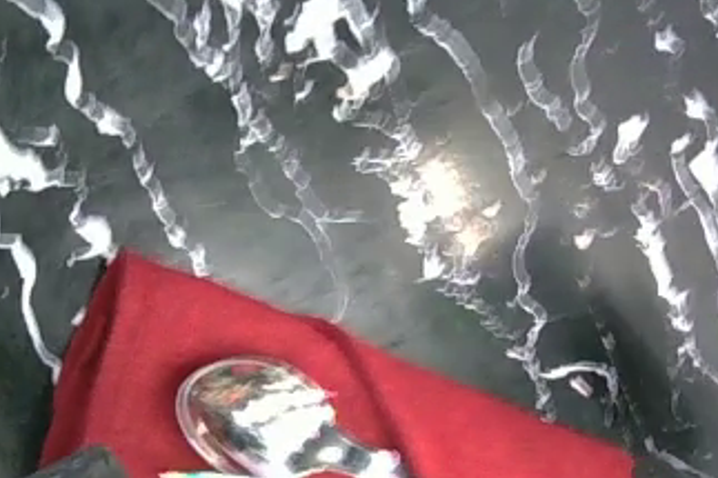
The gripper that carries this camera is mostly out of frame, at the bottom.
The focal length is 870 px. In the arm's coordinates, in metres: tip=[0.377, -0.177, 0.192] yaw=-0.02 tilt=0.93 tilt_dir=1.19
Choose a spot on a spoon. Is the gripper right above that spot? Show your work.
Spoon: pixel (258, 414)
Where the gripper would land: (185, 403)
Offset right in the image ≈ 0.026 m
Offset up in the image ≈ -0.004 m
Image right, in the arm's axes = (cos(yaw), sin(yaw)) = (cos(-0.02), sin(-0.02)) = (1.000, -0.020)
Image up, in the arm's axes = (-sin(yaw), cos(yaw)) = (0.020, 1.000)
Move = offset right · image right + offset up · image up = 0.026 · (1.000, -0.020) + (-0.004) · (0.020, 1.000) = (0.026, -0.005) m
Target = tip + move = (0.377, -0.177) + (0.026, -0.005) = (0.403, -0.182) m
Distance to move = √(0.026² + (-0.005)²) = 0.026 m
Lined up (within 0.02 m)? 0.026 ≥ 0.02, so no
